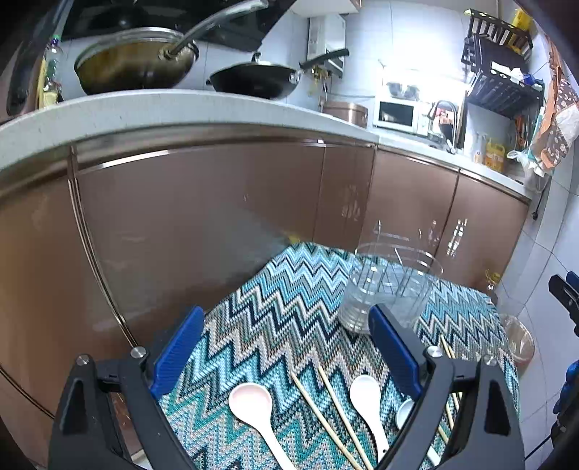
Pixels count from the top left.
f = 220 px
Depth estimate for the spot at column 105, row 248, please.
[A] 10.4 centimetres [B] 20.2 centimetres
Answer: B
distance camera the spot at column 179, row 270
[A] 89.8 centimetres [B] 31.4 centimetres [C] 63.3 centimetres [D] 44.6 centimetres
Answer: B
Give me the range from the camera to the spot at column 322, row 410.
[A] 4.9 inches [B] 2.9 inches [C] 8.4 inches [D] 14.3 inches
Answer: C
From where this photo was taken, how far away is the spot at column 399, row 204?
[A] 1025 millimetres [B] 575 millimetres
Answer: A
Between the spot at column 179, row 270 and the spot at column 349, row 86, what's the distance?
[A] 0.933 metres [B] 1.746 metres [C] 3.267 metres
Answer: B
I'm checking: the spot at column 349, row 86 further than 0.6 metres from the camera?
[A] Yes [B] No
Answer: A
